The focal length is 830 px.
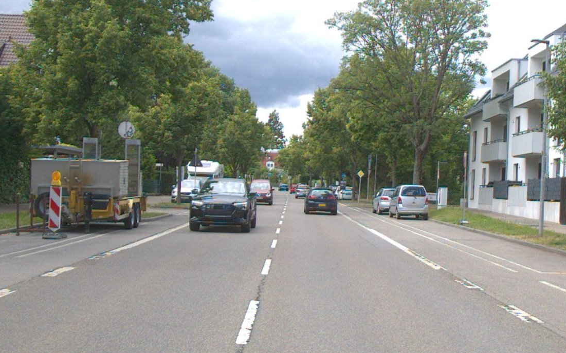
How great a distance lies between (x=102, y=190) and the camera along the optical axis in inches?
955

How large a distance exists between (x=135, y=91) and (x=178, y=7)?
13.5 feet

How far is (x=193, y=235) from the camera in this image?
985 inches

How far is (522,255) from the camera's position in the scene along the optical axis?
19916mm

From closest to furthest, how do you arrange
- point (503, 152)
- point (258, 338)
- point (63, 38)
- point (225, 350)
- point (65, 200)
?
point (225, 350) → point (258, 338) → point (65, 200) → point (63, 38) → point (503, 152)

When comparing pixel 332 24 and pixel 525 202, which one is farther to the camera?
pixel 332 24

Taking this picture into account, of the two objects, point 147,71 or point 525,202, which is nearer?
point 147,71

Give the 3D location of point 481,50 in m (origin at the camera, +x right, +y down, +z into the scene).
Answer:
(12.44, -7.56, 51.36)

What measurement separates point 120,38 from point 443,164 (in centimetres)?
4335

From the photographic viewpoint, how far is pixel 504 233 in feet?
90.0

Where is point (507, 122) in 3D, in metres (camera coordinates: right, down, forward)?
(15.59, -3.59, 56.92)

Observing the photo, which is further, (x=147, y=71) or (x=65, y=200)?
(x=147, y=71)

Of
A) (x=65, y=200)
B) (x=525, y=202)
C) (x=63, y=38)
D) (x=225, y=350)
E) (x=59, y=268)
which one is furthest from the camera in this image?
(x=525, y=202)

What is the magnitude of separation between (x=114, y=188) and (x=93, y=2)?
10453 mm

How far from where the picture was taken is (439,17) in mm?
51062

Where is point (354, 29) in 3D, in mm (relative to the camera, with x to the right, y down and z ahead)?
(4484, -8780, 51856)

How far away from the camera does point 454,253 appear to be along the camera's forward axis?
1979 cm

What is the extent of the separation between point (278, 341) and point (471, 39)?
47.2 m

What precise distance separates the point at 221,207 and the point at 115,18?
10.2 meters

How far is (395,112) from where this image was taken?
6214cm

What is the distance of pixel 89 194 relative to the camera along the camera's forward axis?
78.5ft

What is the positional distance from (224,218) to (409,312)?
16915 mm

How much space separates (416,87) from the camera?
62.4m
